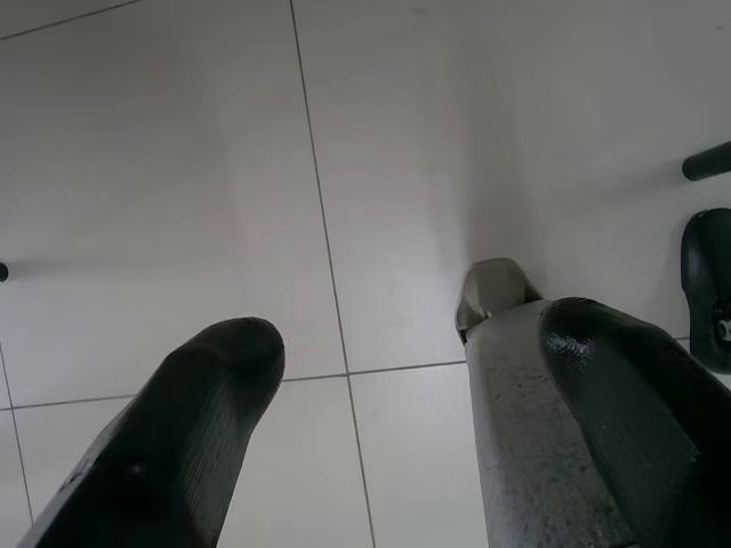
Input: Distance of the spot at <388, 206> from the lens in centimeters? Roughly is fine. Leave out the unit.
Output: 58
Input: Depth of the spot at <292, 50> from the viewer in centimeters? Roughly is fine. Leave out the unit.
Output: 57
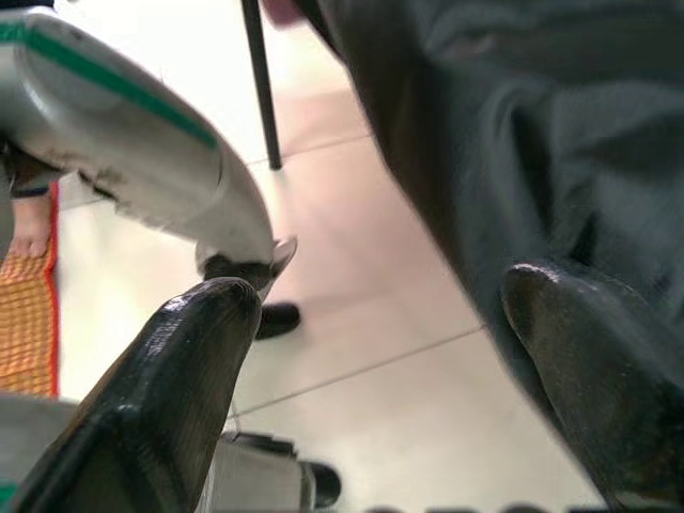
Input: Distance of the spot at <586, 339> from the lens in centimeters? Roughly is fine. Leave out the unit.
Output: 7
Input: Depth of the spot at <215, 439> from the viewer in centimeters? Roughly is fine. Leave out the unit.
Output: 8
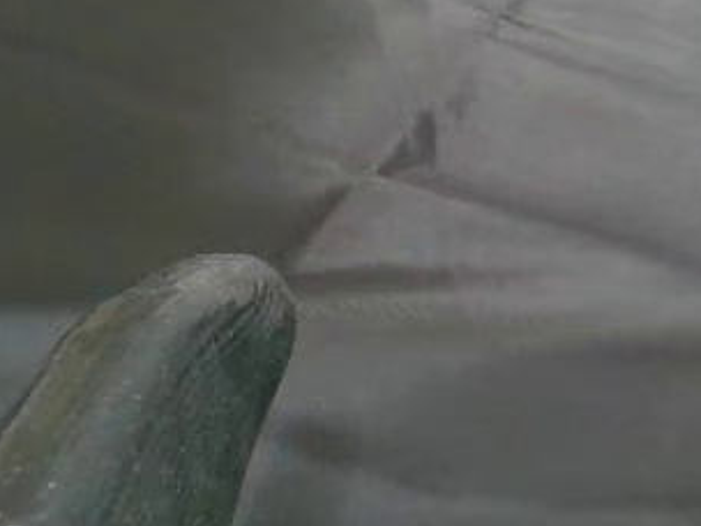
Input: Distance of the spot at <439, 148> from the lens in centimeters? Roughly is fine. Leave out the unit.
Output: 26
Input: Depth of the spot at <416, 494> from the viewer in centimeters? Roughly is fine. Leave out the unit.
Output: 17
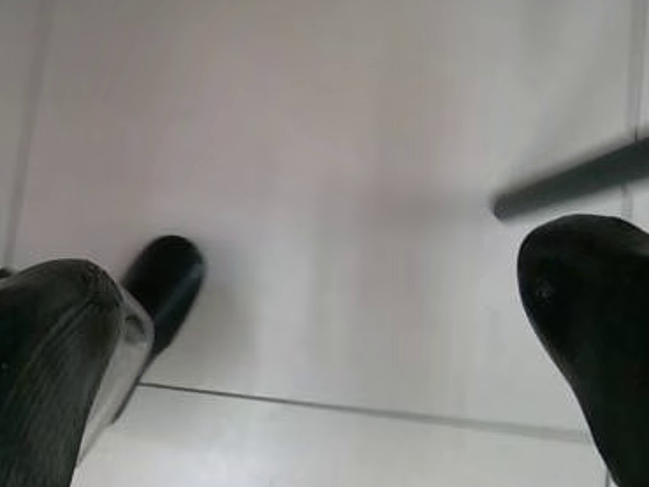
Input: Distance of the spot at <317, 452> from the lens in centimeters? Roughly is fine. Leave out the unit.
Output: 65
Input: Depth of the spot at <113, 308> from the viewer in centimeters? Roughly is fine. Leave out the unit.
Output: 10
